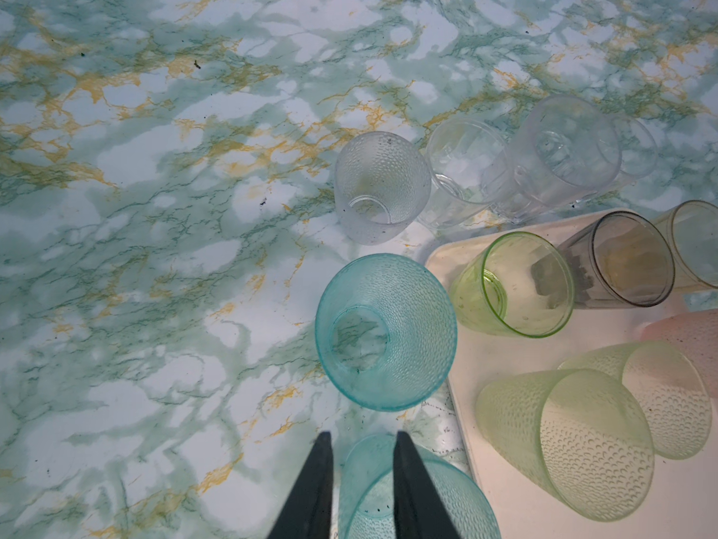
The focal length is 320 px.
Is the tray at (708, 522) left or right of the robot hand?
right
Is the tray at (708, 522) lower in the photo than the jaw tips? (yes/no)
yes
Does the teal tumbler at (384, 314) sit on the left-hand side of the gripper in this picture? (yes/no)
no
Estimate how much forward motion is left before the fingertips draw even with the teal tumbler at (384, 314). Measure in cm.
~16.8 cm
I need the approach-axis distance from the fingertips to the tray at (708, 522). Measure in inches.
~3.7 in
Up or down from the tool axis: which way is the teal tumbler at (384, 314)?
down
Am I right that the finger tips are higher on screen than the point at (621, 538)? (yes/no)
yes
